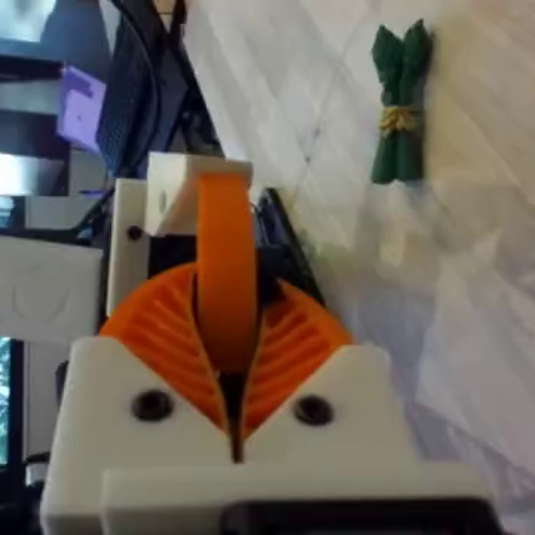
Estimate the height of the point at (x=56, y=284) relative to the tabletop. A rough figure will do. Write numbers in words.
Twenty-two centimetres

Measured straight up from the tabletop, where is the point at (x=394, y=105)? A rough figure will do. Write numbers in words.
Two centimetres

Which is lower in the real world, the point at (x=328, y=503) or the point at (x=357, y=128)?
The point at (x=357, y=128)

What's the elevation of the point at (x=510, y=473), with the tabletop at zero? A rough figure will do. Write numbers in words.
Zero centimetres

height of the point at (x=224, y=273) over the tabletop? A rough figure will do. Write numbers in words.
Eighteen centimetres

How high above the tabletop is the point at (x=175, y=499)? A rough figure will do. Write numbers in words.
Twenty-one centimetres

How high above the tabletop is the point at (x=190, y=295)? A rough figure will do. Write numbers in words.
Nineteen centimetres

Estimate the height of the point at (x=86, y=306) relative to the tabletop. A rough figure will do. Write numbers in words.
Twenty centimetres

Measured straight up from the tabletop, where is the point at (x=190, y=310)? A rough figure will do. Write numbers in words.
Nineteen centimetres

